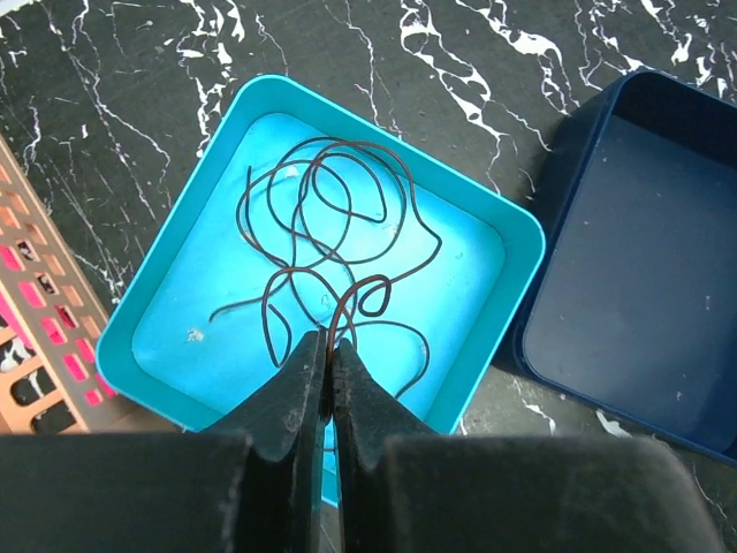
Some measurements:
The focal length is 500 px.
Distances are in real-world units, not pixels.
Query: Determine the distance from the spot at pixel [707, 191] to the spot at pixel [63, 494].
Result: around 40.3 centimetres
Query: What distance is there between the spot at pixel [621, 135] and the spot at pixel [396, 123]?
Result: around 14.9 centimetres
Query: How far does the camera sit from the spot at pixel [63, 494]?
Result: around 3.0 centimetres
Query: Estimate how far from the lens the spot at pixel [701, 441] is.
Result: around 33.3 centimetres
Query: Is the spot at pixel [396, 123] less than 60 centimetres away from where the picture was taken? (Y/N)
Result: Y
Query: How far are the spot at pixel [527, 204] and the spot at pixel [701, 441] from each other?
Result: around 19.1 centimetres
